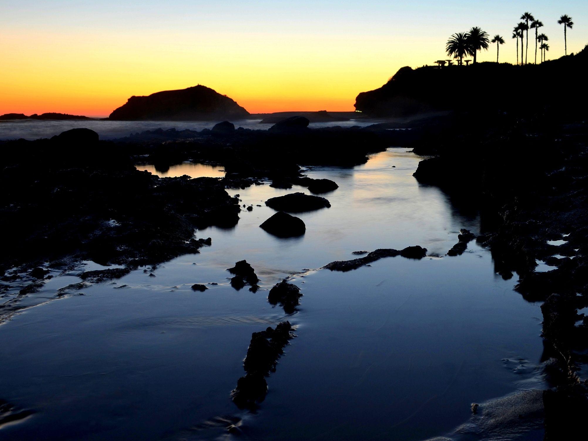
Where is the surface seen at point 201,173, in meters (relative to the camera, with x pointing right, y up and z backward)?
(-6.37, 3.27, -38.76)

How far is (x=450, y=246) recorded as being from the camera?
53.0ft

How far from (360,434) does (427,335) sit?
3421 millimetres

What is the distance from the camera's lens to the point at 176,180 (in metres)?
26.6

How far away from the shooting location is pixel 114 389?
26.1ft

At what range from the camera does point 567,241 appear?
554 inches

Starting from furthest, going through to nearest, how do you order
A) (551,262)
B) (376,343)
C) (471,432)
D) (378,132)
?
(378,132) → (551,262) → (376,343) → (471,432)

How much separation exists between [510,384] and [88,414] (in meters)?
5.73

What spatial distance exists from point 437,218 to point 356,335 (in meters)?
12.6

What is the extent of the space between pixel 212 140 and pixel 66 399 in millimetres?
59863

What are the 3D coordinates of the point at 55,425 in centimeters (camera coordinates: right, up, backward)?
(-298, -258, -709)

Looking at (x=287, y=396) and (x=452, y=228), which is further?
(x=452, y=228)

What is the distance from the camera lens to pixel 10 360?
898 cm

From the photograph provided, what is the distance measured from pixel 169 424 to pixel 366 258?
27.7ft

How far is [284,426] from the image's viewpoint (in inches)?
268

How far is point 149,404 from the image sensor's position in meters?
7.52

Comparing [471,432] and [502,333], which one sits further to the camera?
[502,333]

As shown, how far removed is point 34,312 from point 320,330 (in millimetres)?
5680

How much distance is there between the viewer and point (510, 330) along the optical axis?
9551 mm

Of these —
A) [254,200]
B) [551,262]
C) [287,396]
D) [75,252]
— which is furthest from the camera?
[254,200]

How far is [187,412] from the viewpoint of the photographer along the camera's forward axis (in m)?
7.25

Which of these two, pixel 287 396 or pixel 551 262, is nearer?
pixel 287 396

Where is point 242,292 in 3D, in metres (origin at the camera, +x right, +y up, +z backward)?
(-1.11, -1.59, -12.11)
